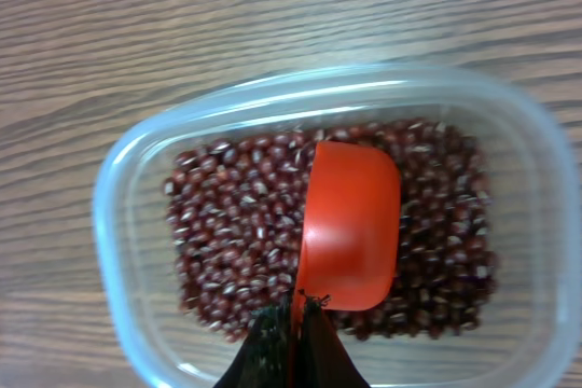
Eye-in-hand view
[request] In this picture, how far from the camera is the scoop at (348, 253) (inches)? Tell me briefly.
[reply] About 4.4 inches.
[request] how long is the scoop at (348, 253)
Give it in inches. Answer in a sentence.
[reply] My estimate is 2.3 inches.
